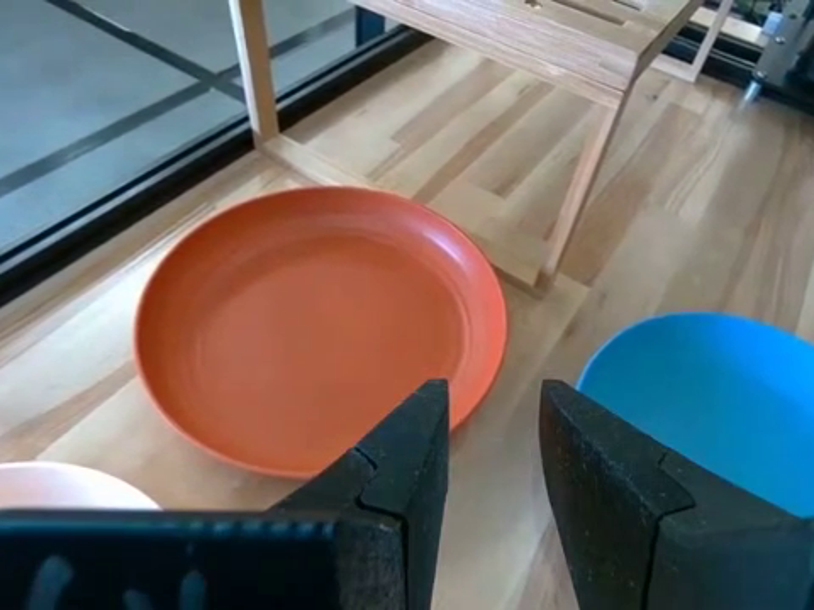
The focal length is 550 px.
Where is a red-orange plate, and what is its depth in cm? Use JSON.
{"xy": [314, 322], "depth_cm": 32.6}
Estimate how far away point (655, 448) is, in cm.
7.6
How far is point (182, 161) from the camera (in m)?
0.380
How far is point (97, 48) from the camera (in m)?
2.081
